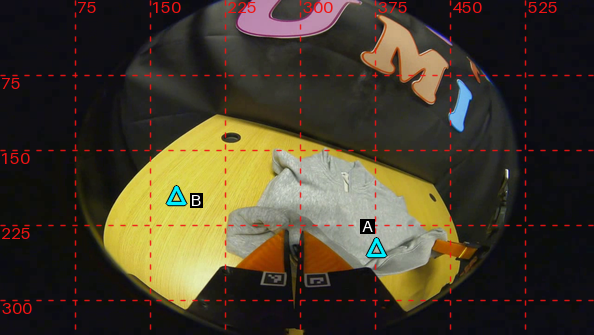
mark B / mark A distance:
369 millimetres
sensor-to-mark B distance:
187 millimetres
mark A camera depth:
213 millimetres
